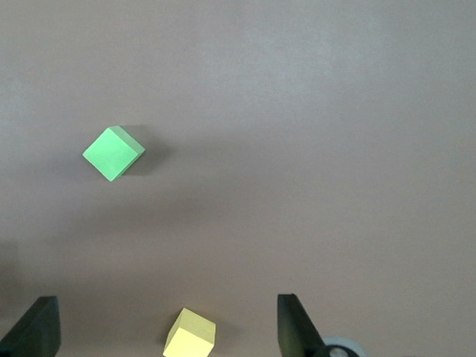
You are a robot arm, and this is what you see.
Need the vertical delta between the gripper's pointing axis and the green foam cube in gripper coordinates. -> 3.4 centimeters up
Find the distance between the green foam cube and the camera. -> 54.0 centimeters
You're trying to reach the green foam cube. Move left or right? -> left
